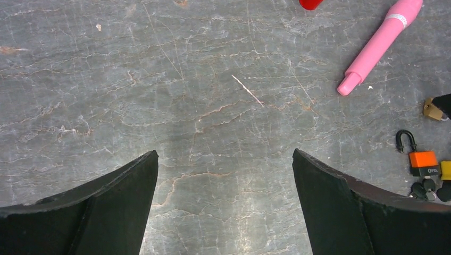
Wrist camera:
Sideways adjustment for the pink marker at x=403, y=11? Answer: Something like 305 millimeters to the right.
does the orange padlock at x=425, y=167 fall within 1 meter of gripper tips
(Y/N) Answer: Y.
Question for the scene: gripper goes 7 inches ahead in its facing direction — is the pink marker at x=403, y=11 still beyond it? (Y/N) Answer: Y.
